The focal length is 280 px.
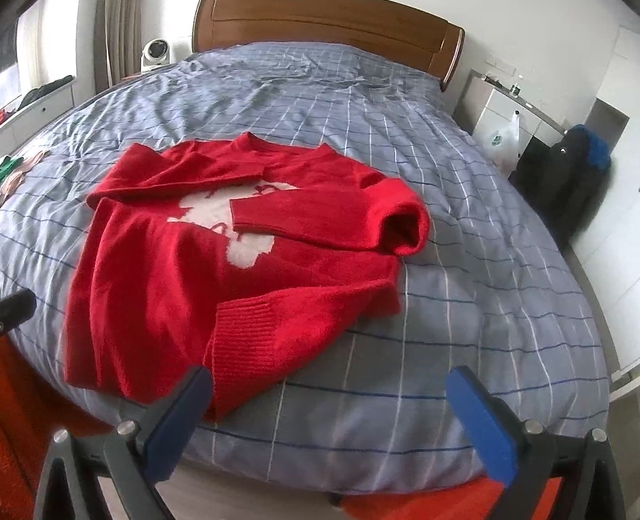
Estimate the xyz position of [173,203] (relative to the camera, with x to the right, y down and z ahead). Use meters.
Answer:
(-0.182, -0.074, 0.305)

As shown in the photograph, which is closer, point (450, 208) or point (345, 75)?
point (450, 208)

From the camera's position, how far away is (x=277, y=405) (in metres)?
0.20

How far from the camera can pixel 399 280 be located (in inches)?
11.14

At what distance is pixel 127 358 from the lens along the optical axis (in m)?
0.18

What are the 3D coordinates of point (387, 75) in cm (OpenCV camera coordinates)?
(35.9, -103.3, 124.2)

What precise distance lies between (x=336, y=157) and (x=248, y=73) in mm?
882

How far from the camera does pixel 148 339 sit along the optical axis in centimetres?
19.8

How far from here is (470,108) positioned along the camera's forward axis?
1459 mm

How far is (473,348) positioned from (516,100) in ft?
5.78

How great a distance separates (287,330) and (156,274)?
138 millimetres

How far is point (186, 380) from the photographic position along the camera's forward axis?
0.09 m

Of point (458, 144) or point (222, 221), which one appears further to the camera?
point (458, 144)

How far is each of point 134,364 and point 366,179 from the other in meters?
0.38

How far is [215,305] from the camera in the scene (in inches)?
8.59

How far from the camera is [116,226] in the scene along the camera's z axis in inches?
9.22

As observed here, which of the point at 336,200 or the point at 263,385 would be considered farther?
the point at 336,200

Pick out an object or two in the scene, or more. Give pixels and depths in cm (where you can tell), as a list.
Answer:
- wooden headboard (325, 31)
- white cabinet (499, 111): 123.6 cm
